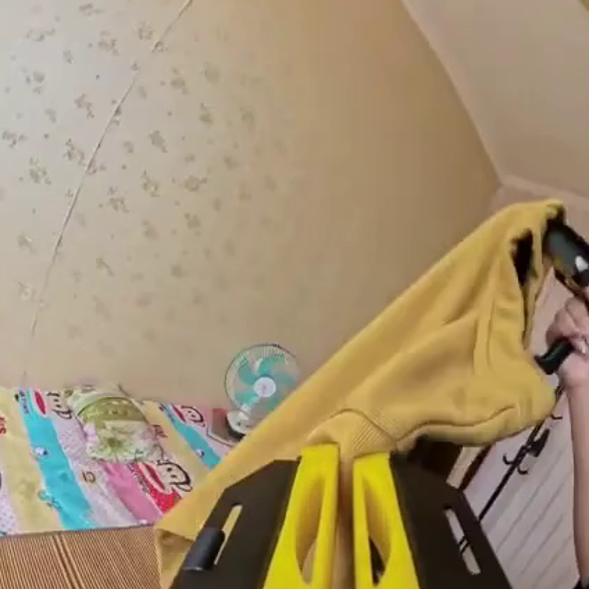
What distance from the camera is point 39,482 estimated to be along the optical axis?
34.87 inches

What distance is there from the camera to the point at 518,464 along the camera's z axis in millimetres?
2071

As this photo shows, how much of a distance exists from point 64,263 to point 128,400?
579 millimetres

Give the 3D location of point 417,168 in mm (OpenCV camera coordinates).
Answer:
(654, -745, 2196)

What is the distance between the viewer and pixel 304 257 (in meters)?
1.98

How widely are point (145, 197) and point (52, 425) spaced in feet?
2.83

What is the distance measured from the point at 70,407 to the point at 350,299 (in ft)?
5.07

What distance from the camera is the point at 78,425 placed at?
4.055 ft

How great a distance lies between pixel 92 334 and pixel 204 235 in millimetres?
582

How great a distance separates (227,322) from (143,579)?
4.015 feet

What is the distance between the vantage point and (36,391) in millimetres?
1321

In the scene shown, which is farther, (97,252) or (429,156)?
(429,156)

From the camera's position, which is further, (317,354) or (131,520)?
(317,354)

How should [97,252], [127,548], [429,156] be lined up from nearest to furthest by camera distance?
[127,548] < [97,252] < [429,156]

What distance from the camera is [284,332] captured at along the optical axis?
2047 mm

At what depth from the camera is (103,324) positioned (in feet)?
4.83

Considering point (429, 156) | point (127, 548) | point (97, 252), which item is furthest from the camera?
point (429, 156)

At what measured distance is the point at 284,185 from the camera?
69.88 inches

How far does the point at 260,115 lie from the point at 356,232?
2.631 ft

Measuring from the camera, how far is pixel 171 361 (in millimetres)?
1694

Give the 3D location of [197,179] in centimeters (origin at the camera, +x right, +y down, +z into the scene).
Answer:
(-37.1, -46.1, 155.6)

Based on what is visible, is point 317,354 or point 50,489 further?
point 317,354

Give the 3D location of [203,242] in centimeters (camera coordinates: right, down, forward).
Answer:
(-36.8, -22.5, 165.0)
